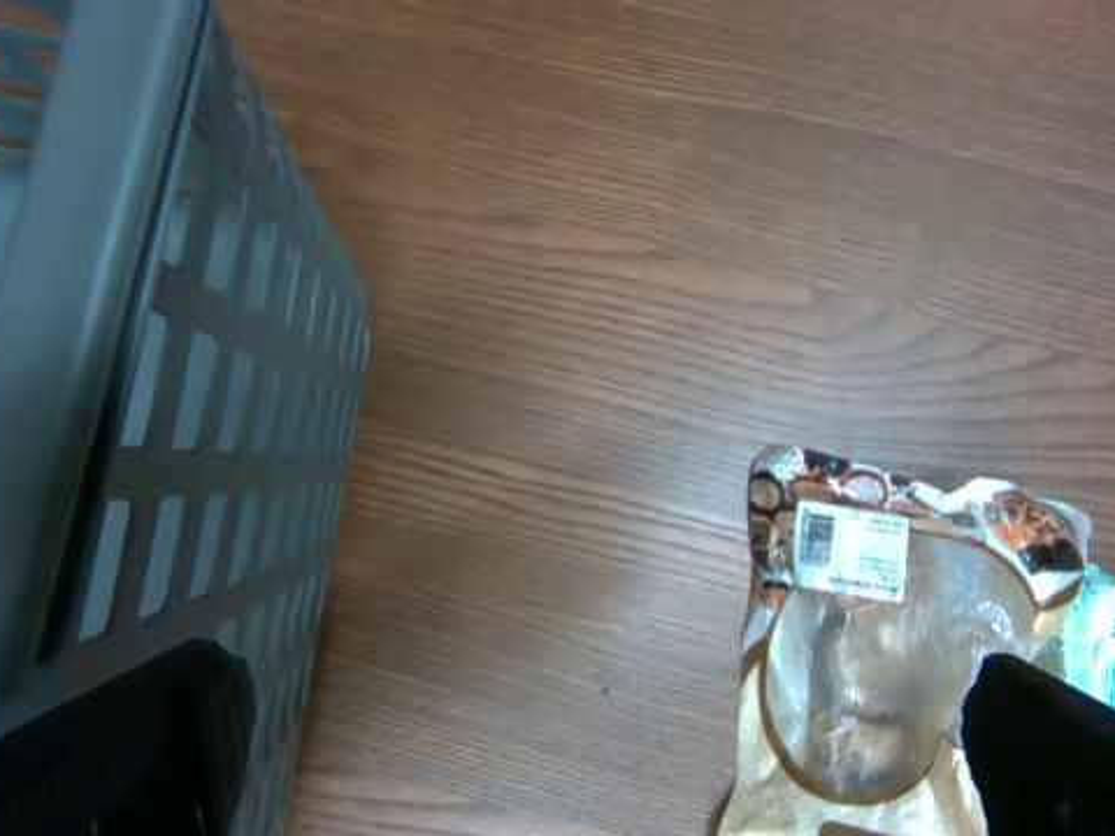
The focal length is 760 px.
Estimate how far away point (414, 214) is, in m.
0.39
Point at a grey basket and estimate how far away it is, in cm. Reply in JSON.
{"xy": [112, 298], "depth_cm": 10.8}
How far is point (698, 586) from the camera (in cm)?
37.1
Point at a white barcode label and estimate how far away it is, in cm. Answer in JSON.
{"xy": [849, 537], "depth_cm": 34.0}
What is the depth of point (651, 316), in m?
0.38
